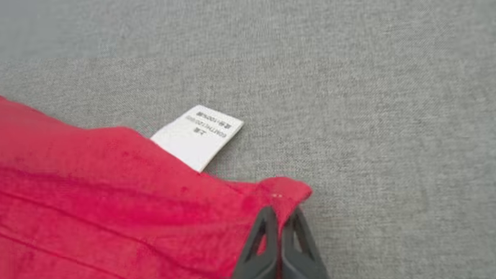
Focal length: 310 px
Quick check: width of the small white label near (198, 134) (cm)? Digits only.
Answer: 2.6
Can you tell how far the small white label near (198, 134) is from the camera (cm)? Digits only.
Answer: 12.6
